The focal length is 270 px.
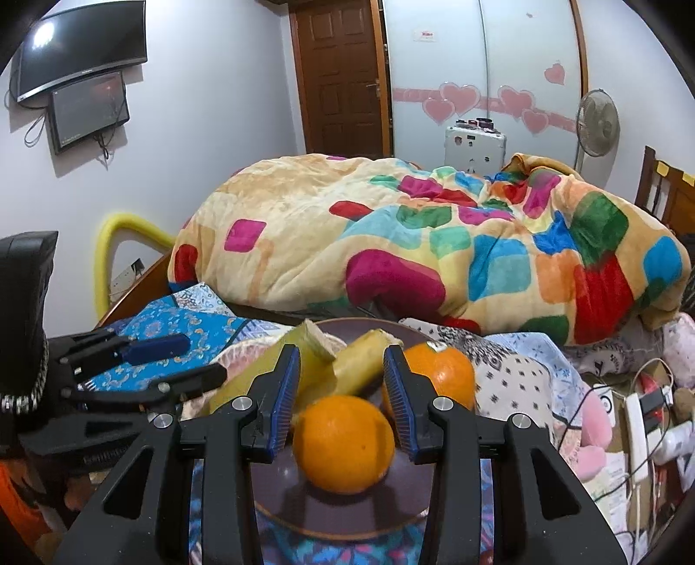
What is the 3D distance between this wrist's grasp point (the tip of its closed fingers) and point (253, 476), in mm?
112

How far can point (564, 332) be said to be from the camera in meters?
0.32

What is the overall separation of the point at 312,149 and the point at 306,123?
29.0cm

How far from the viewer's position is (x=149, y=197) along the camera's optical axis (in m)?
1.08

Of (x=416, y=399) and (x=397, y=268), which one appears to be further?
(x=397, y=268)

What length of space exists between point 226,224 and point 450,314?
524 mm

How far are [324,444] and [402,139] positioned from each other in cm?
198.5

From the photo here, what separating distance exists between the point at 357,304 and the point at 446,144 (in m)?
1.39

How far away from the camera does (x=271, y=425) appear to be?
7.1cm

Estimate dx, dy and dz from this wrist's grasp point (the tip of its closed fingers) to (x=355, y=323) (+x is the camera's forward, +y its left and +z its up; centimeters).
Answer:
(12.8, -1.5, 0.3)

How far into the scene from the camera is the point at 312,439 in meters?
0.13

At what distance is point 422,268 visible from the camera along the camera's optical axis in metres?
0.39

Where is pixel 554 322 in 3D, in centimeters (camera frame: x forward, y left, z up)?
(32.8, -34.4, -5.5)

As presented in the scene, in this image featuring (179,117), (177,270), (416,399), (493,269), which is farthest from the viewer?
(179,117)

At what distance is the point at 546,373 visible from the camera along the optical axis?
21.0 cm

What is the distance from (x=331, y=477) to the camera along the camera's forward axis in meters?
0.12

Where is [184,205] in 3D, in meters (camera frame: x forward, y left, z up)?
(1.332, 0.908, 0.482)

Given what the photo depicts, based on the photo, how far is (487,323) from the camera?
373mm

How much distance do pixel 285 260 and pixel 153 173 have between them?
1193 millimetres

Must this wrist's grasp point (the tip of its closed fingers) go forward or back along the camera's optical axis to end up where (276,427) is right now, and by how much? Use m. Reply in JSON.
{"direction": "back", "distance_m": 0.057}

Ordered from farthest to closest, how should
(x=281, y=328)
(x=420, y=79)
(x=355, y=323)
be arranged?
(x=420, y=79) > (x=281, y=328) > (x=355, y=323)

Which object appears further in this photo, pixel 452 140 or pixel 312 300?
pixel 452 140

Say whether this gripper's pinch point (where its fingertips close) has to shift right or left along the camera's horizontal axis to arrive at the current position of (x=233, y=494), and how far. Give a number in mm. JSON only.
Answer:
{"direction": "left", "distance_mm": 24}

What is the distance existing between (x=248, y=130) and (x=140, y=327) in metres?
1.98

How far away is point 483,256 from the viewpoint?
1.362 feet

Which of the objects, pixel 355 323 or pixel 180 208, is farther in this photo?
pixel 180 208

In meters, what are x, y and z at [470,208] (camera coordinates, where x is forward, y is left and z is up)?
(0.585, -0.322, 0.196)
